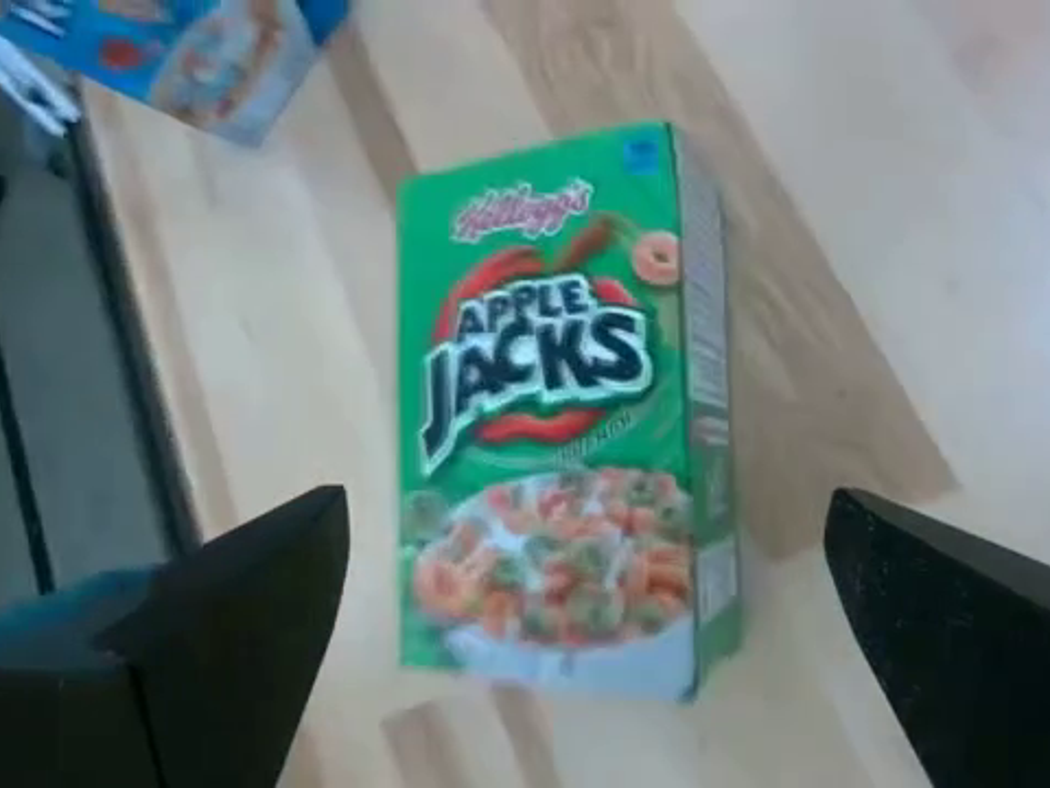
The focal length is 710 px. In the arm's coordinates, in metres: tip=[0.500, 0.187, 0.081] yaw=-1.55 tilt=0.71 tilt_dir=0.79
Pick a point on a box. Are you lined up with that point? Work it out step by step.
Box: pixel (569, 522)
Spot straight below the gripper: (674, 514)
Offset right in the picture ≈ -0.022 m
Offset up in the picture ≈ -0.003 m
Picture right, in the arm's axes = (cos(yaw), sin(yaw)) = (cos(-1.55), sin(-1.55)) = (0.021, -1.000)
Picture up, in the arm's axes = (-sin(yaw), cos(yaw)) = (1.000, 0.021)
Move = offset right * picture right + offset up * picture up = -0.022 * (0.021, -1.000) + (-0.003) * (1.000, 0.021) = (-0.003, 0.022) m
Target = tip + move = (0.500, 0.187) + (-0.003, 0.022) = (0.497, 0.209) m
Length of the move = sqrt((-0.003)^2 + 0.022^2) = 0.022 m
Lined up (within 0.02 m)? 0.022 >= 0.02, so no
